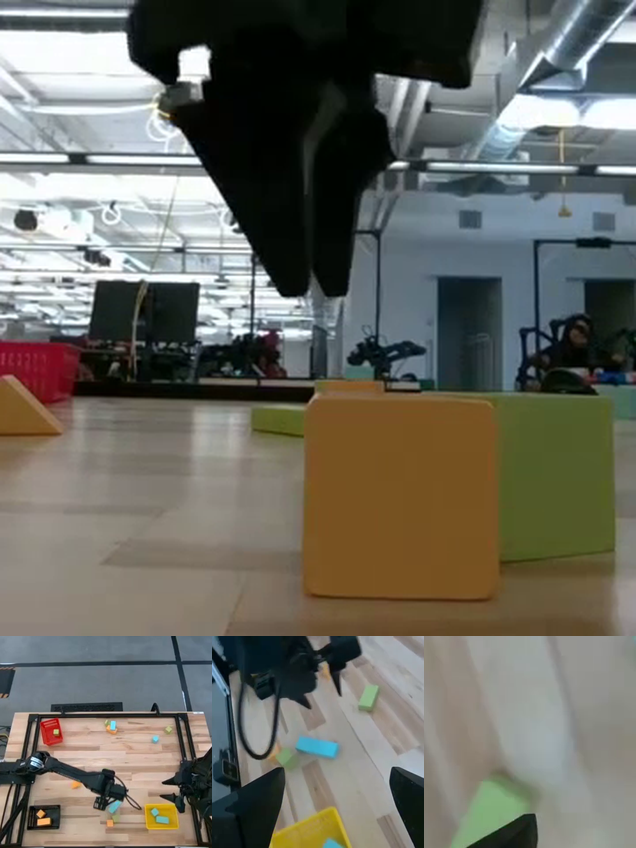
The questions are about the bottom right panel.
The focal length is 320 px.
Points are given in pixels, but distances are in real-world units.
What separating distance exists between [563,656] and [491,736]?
0.199ft

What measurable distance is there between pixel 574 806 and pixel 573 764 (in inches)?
0.98

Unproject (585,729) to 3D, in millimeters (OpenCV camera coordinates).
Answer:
(30, -7, 172)

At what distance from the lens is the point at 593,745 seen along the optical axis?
0.562 ft

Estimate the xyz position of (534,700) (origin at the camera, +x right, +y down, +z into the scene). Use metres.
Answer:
(0.003, -0.022, 0.179)

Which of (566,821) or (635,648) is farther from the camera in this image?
(566,821)

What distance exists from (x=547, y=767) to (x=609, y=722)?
0.04 metres

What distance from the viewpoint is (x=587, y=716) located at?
17.0 cm

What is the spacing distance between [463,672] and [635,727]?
0.327ft

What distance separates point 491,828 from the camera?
18.9 cm

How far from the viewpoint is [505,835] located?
8.7cm

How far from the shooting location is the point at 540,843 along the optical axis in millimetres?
191

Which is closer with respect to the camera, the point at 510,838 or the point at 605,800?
the point at 510,838

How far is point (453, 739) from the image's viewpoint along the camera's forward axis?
200 mm

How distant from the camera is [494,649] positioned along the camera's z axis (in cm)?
18.3

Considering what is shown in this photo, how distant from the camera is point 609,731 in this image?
167 millimetres

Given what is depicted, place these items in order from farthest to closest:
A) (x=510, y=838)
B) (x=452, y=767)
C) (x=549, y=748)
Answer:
(x=452, y=767) → (x=549, y=748) → (x=510, y=838)

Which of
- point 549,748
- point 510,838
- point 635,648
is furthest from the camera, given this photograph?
point 549,748

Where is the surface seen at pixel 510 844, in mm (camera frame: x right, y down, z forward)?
(-5, 27, 83)

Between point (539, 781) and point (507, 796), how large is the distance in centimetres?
1.9

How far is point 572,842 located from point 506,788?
0.05 meters

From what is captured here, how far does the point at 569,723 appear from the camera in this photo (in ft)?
0.57
